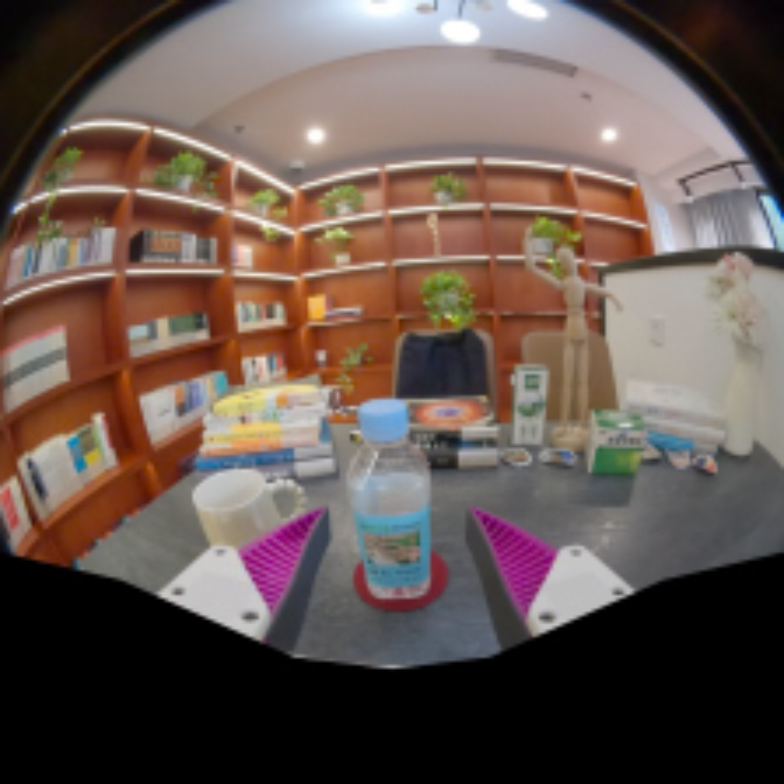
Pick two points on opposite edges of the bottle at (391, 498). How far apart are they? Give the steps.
Real span ≈ 5.0 cm
Opposite edges: (351, 498), (428, 498)
Span in pixels = 428 - 351 = 77 px
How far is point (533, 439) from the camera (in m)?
0.466
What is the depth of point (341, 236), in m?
2.196
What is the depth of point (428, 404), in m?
0.582
